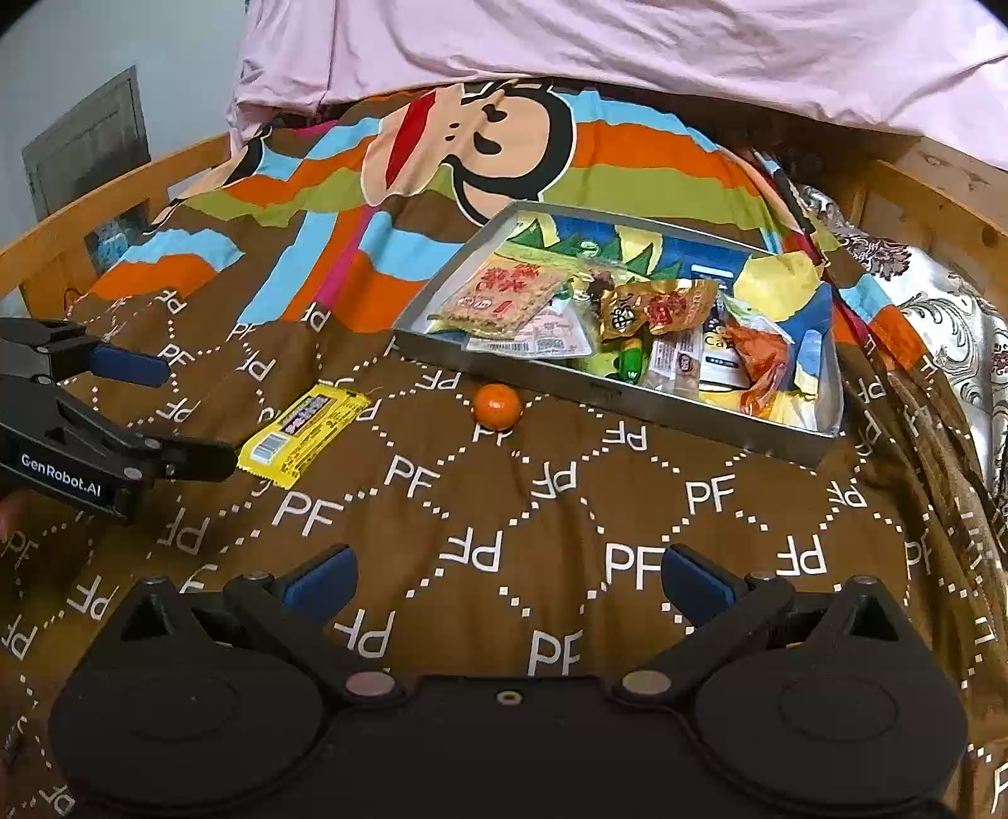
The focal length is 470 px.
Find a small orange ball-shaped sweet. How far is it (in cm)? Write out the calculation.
Location: (497, 405)
Edges: (472, 407), (522, 407)
Apparent span = 522 − 472 = 50 px
Actual span ≈ 3.4 cm
Distance = focal length × actual span ÷ apparent span = 470 × 3.4 ÷ 50 = 32.0 cm
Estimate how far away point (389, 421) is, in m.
0.315
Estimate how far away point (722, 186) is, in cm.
49.0
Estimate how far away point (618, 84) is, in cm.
53.8
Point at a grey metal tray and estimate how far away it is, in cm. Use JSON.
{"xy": [555, 372], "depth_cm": 32.8}
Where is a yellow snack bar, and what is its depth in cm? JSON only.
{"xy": [302, 434], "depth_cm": 29.9}
